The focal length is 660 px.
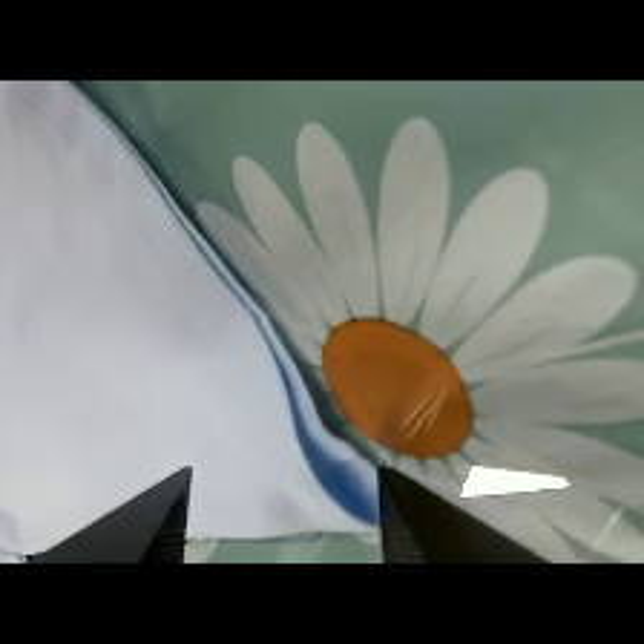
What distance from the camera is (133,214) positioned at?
6.99 inches

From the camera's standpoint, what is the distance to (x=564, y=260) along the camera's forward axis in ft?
0.368

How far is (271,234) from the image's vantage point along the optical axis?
150mm

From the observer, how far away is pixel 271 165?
5.50 inches

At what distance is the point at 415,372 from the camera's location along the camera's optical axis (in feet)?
0.479

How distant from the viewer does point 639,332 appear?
4.35 inches

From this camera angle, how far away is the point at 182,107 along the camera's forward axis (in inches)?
5.78

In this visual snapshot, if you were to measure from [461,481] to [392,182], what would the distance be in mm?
74

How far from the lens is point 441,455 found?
0.512 ft

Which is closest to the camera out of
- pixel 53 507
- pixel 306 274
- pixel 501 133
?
pixel 501 133

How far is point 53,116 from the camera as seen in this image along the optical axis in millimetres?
177

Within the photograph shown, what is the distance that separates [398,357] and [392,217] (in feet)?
0.109

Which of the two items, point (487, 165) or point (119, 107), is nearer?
point (487, 165)

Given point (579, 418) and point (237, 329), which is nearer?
point (579, 418)

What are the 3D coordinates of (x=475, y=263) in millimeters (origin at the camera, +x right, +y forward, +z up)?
(36, 122, 18)

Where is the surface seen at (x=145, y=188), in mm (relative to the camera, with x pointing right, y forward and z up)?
(-34, 169, 44)

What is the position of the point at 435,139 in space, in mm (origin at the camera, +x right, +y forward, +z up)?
(27, 115, 38)

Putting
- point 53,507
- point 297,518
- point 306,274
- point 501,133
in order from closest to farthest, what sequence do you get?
point 501,133
point 306,274
point 297,518
point 53,507

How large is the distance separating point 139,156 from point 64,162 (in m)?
0.033

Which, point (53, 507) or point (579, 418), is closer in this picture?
point (579, 418)

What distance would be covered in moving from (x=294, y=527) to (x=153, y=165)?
119mm

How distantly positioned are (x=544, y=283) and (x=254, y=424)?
0.331 feet

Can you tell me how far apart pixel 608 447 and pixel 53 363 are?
19.6 centimetres
